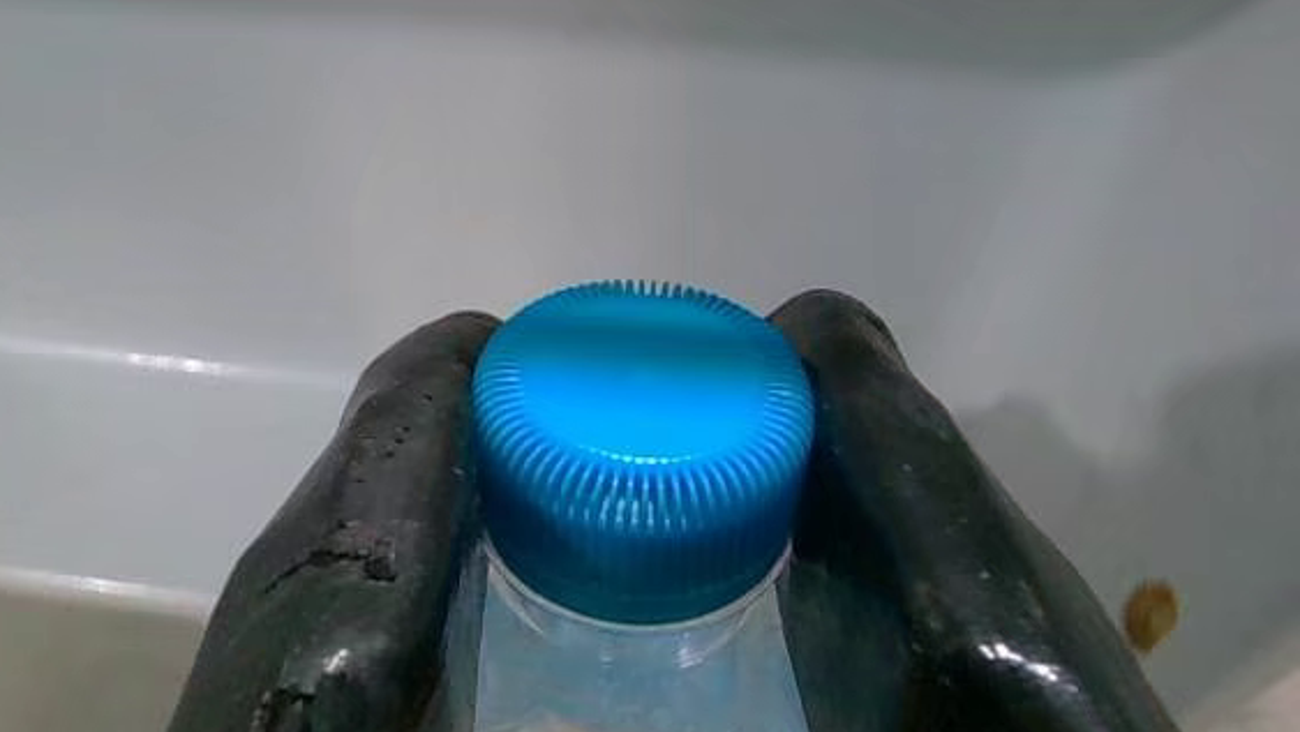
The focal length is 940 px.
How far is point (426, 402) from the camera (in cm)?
7.5
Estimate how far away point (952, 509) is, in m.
0.063
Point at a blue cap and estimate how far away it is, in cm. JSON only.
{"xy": [643, 442], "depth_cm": 7.2}
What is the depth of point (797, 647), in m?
0.080
